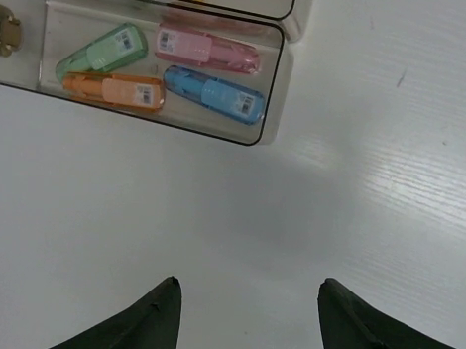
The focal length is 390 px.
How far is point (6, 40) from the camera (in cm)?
30.7
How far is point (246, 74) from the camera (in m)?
0.309
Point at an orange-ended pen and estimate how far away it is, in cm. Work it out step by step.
Location: (112, 89)
Edge pixels: (62, 84), (164, 95)
Apparent span = √((164 - 62)² + (95 - 84)²) = 103 px
Real span ≈ 8.8 cm
Depth = focal length · real span / apparent span = 390 · 8.8 / 103 = 33.3 cm
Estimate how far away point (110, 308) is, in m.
0.382
